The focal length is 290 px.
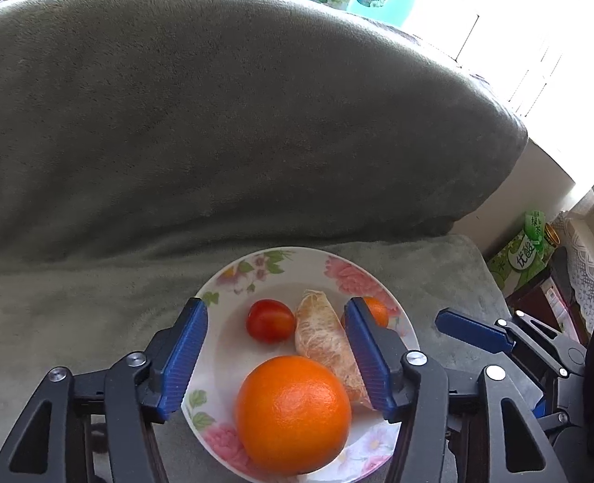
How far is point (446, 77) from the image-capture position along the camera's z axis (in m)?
0.18

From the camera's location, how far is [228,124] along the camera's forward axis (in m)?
0.16

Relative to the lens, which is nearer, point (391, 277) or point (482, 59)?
point (391, 277)

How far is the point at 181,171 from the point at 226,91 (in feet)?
0.21

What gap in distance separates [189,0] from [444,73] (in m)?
0.19

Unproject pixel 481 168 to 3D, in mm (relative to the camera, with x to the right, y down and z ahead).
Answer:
(219, -82, 277)

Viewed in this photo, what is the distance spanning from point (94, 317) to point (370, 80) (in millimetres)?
253

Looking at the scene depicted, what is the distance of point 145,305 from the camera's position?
0.18m

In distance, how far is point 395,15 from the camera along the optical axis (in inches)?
14.36

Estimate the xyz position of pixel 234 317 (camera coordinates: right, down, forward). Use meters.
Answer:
(-0.043, 0.053, 0.189)

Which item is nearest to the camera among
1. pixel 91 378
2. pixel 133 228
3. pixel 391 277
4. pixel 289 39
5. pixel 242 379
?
pixel 91 378

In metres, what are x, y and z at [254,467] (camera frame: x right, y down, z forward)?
(-0.021, 0.129, 0.123)

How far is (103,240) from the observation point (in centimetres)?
19.8

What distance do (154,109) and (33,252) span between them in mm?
175

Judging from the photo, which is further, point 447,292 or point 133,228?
point 447,292

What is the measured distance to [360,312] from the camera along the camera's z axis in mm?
110

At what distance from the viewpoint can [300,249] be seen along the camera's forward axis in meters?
0.22

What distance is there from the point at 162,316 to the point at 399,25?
564mm

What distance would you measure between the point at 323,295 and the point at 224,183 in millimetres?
112

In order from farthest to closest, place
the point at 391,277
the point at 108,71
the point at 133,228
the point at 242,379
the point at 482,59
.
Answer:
the point at 482,59 > the point at 391,277 > the point at 133,228 > the point at 242,379 > the point at 108,71

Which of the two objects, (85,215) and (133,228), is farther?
(133,228)

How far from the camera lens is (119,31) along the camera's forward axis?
0.09 meters

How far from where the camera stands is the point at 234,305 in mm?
191
